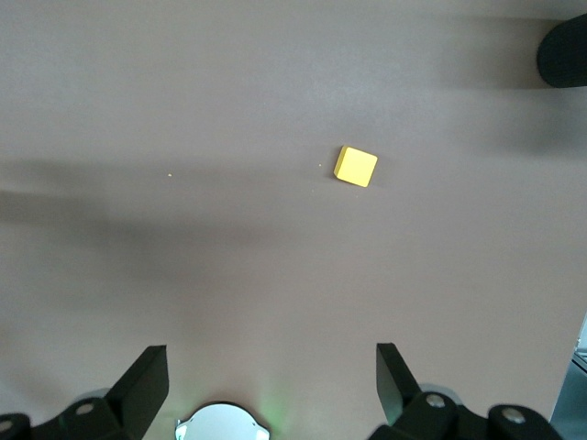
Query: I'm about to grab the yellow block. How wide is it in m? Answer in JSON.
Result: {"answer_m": 0.056}
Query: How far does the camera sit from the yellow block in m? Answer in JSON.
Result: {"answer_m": 0.539}
